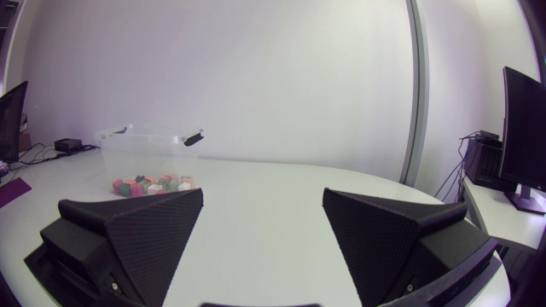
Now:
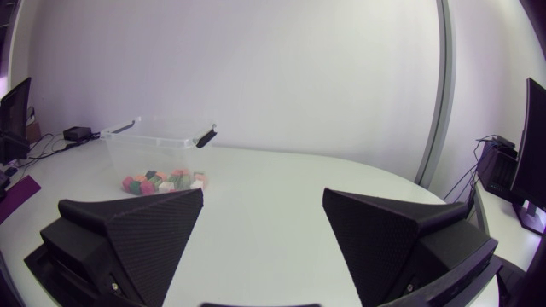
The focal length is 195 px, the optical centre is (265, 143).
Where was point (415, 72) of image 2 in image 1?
[392, 79]
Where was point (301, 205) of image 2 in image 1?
[285, 203]
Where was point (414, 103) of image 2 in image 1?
[392, 109]
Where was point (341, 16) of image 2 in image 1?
[319, 31]
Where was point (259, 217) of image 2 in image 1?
[245, 214]
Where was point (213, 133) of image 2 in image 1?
[200, 136]
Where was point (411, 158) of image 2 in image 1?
[394, 162]
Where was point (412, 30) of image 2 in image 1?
[387, 39]
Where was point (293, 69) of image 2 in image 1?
[275, 82]
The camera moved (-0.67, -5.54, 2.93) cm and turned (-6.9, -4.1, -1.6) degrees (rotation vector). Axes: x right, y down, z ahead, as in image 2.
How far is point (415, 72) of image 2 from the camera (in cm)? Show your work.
Match in image 1: (392, 79)
Lens distortion: too large to triangulate
Estimated depth ≈ 62.2 cm
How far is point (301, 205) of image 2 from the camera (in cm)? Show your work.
Match in image 1: (285, 203)
Lens distortion: small
With the camera's turn undone = (285, 203) rotated by (6.9, 4.1, 1.6) degrees = (297, 179)
Disparity in y = 179 − 205 = -26 px
Pixels from centre = 179 − 143 = 36 px
Depth = (focal length × move down − pixels from centre × move ahead) ÷ disparity = (195 × (-5.54) − 36 × 2.93) ÷ (-26) = (-1080.3 − 105.48) ÷ (-26) = -1185.78 ÷ (-26) = 45.6 cm
